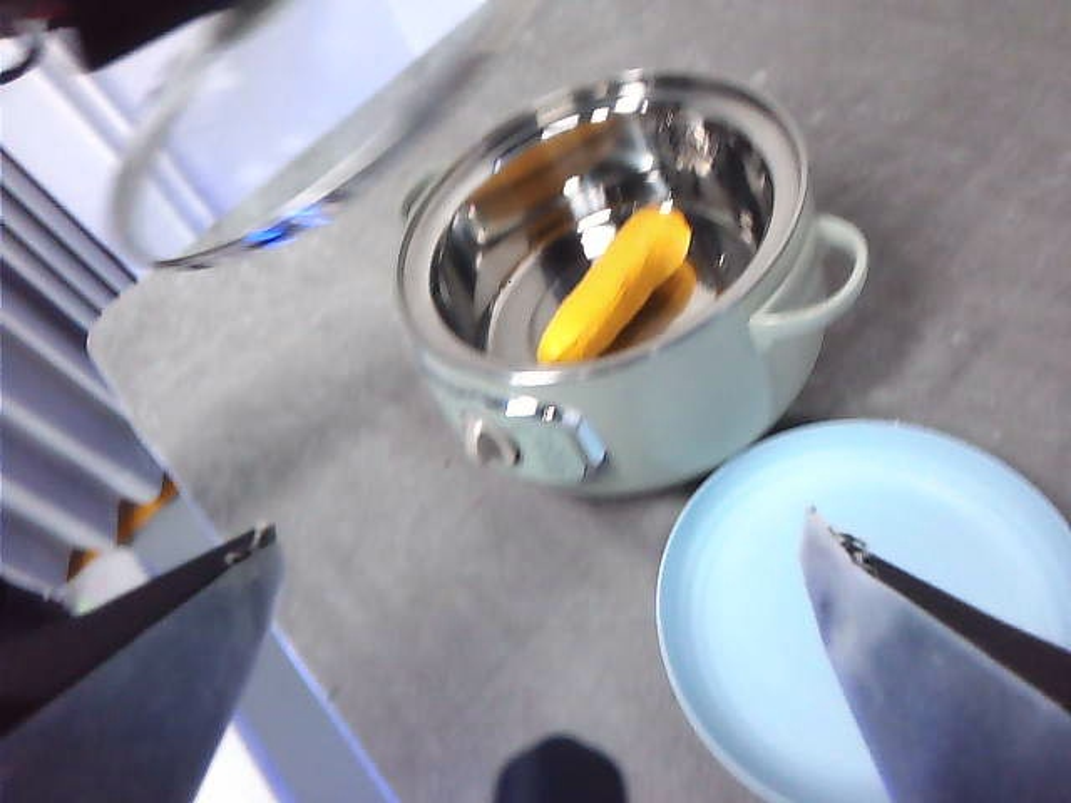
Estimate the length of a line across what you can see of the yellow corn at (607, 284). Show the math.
Actual size ≈ 4.1 cm
Opposite edges: (589, 269), (640, 312)
Apparent size = sqrt((640 - 589)^2 + (312 - 269)^2) = 67 px
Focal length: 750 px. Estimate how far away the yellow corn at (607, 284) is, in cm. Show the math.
Depth = focal length * actual size / apparent size = 750 * 4.1 / 67 = 45.9 cm
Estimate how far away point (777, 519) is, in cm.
42.2
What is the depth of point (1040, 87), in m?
0.547
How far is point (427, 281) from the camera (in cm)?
44.9
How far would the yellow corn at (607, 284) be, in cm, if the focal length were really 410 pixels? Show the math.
Depth = focal length * actual size / apparent size = 410 * 4.1 / 67 = 25.1 cm
